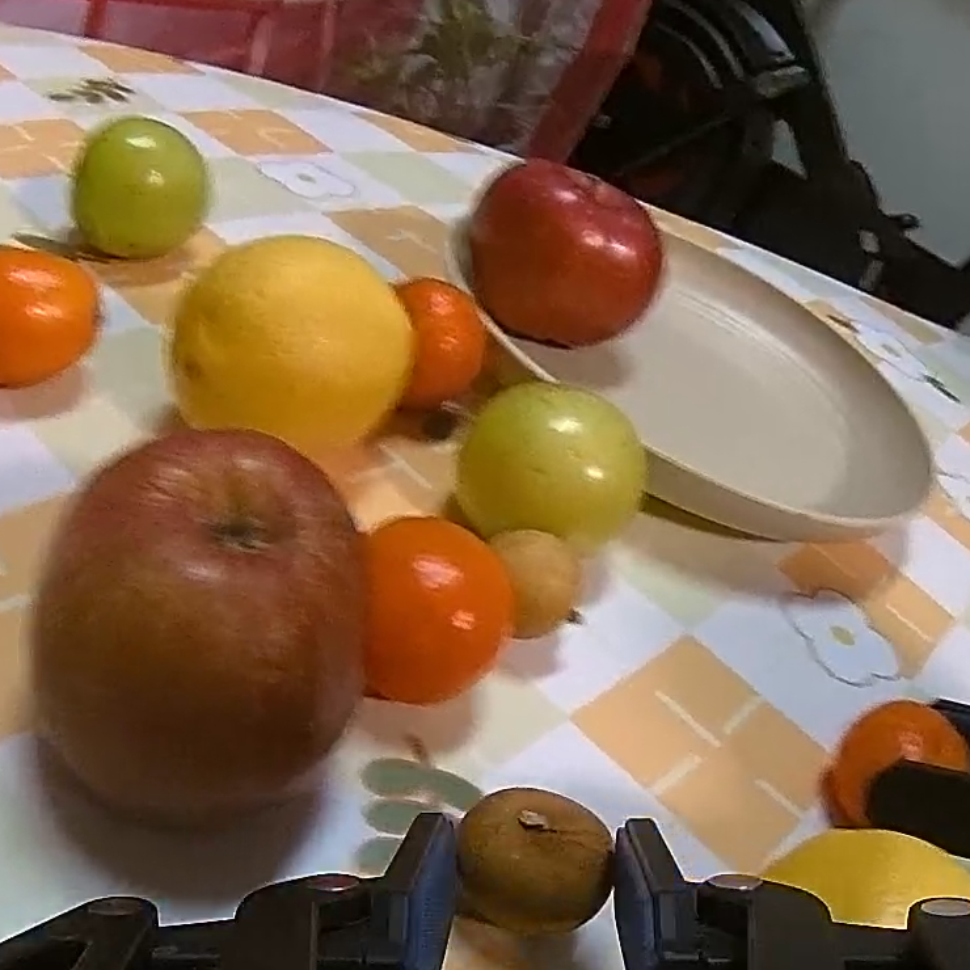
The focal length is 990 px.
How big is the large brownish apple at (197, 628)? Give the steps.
True size: about 6.3 cm
Endpoints: (197, 430), (197, 821)
Size in pixels = 821 - 430 = 391 px
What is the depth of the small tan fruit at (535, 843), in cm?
15.8
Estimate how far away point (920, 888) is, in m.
0.153
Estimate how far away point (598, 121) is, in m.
1.385
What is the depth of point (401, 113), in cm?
108.1
